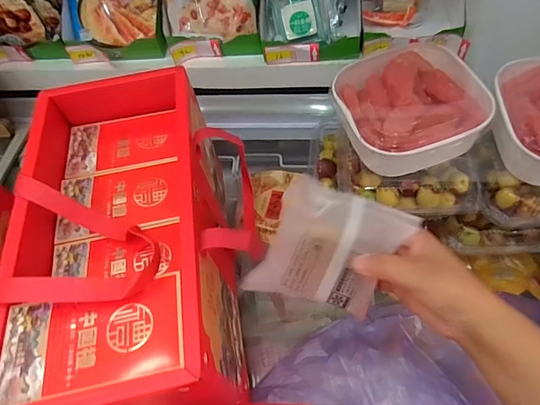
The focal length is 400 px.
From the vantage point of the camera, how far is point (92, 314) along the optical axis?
38.6 centimetres

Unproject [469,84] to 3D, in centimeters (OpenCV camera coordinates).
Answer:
(23.3, -13.8, 45.0)

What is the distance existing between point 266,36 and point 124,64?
270mm

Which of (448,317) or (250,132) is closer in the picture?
(448,317)

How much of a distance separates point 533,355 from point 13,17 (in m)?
0.88

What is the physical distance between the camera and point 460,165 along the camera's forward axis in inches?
19.39

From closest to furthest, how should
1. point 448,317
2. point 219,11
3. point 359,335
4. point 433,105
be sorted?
1. point 448,317
2. point 433,105
3. point 359,335
4. point 219,11

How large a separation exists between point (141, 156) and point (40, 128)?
0.12m

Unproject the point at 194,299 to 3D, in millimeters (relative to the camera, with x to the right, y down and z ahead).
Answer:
(-69, 90, 376)

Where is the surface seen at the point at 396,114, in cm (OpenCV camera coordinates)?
(14.9, -10.4, 46.3)

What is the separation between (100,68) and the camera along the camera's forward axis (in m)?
0.77

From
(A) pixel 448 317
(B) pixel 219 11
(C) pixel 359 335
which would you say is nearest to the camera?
(A) pixel 448 317

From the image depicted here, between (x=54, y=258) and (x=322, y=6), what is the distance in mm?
578

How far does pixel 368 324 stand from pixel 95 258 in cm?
34.6

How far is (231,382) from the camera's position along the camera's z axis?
44.9cm

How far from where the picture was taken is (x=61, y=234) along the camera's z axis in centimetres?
50.1

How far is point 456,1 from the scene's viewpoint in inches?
26.90

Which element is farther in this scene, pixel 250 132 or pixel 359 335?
pixel 250 132

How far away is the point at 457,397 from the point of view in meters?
0.48

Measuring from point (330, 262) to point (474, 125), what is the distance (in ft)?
0.83

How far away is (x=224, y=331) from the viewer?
0.46 m

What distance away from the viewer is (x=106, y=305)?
38.8 centimetres

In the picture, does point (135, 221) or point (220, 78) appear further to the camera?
point (220, 78)
